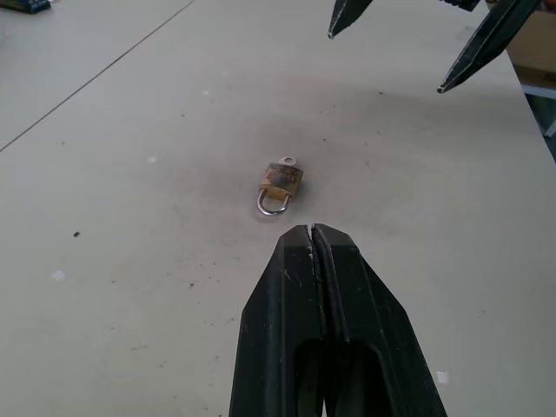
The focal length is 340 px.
<question>Which is nearest the camera out of the spot at (39,339) and the spot at (337,124)?</question>
<answer>Pretty sure it's the spot at (39,339).</answer>
<question>What's the depth of the spot at (466,50) in this frame?</question>
<answer>Looks like 169 millimetres.</answer>
<question>Tell me the distance from the viewpoint to the spot at (143,360).</question>
<answer>It's about 151 millimetres away.</answer>
<question>Compare the depth of the spot at (117,299) and the spot at (221,168); which is closer to the camera?</question>
<answer>That's the spot at (117,299).</answer>
<question>What's the z-distance of the spot at (152,54) from the camera?</question>
<answer>It's roughly 334 millimetres from the lens.</answer>
